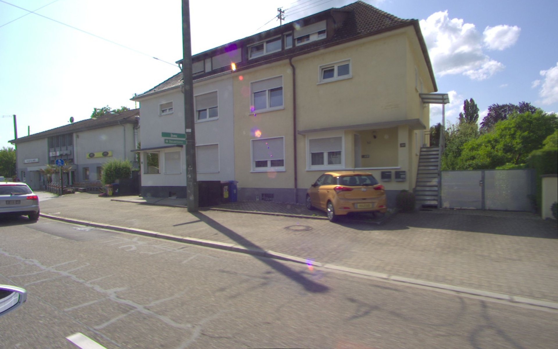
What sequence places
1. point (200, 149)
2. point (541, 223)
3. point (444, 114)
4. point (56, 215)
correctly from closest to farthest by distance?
point (541, 223) < point (56, 215) < point (444, 114) < point (200, 149)

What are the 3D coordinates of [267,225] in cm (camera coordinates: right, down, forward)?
(-36, 130, 850)

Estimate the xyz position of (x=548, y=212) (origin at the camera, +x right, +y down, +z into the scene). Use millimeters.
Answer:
(8293, 952, 8776)

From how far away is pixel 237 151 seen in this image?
15.5 m

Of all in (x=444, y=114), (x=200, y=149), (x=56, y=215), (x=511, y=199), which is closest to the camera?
(x=511, y=199)

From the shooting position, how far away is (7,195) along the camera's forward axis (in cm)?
998

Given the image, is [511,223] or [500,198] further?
[500,198]

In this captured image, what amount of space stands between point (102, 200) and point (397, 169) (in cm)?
1733

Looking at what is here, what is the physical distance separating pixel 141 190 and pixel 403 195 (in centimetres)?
2056

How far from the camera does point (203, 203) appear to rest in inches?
502

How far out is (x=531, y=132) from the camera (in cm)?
2292

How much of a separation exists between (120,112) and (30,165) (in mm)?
12940

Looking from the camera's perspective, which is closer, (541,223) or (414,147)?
(541,223)

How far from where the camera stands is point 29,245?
6732 mm

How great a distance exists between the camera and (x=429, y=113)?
18.2m

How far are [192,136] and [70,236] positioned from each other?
212 inches

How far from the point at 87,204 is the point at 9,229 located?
7.15 meters

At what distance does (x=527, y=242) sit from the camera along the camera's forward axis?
6.21 meters

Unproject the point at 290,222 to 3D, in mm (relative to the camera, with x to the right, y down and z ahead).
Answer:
(340, 1272, 8944)

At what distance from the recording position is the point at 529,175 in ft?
33.5

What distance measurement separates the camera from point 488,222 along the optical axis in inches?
334

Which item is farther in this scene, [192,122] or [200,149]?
[200,149]

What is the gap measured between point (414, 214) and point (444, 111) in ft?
22.5
